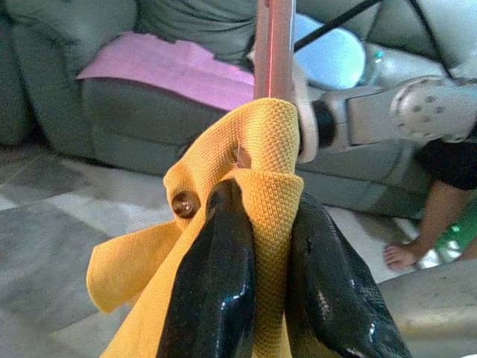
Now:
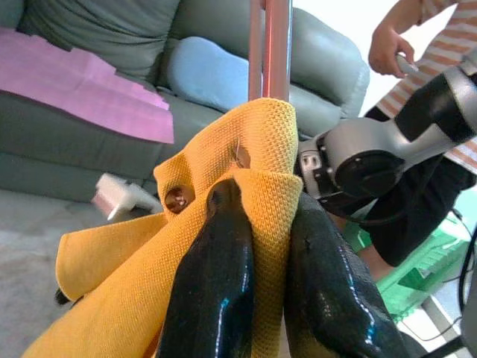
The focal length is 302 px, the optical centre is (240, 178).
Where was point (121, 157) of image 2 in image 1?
hidden
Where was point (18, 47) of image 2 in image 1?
[136, 45]
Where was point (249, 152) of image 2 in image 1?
moved
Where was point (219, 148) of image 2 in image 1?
moved
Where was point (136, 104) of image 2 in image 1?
[234, 84]
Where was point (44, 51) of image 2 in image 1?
[155, 46]
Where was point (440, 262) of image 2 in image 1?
out of view
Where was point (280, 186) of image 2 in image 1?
moved
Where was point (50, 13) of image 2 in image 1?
[158, 12]
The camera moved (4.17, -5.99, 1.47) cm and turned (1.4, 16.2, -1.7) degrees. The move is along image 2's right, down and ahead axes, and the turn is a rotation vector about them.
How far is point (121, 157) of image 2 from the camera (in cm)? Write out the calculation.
In image 1: hidden, so can't triangulate
Estimated depth ≈ 95.0 cm
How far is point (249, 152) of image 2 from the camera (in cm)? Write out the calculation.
In image 1: it moved, so can't triangulate
Estimated depth ≈ 8.8 cm
